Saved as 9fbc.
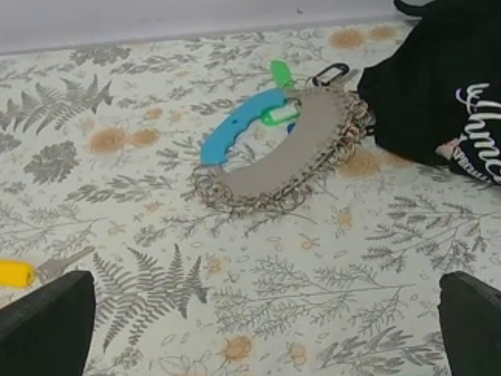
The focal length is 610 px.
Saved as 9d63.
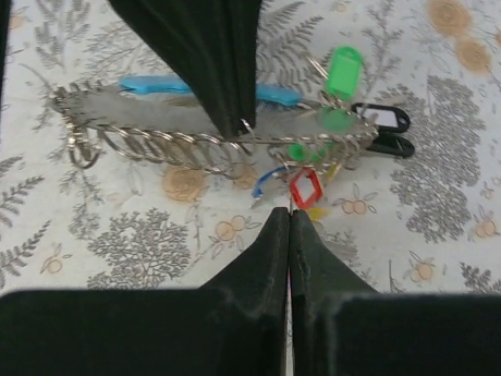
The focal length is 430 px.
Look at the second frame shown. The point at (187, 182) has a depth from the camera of 283 mm.
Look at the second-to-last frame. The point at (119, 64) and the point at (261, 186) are 286 mm apart.
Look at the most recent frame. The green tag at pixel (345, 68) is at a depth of 307 mm.
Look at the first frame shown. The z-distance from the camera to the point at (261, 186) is 554 mm.
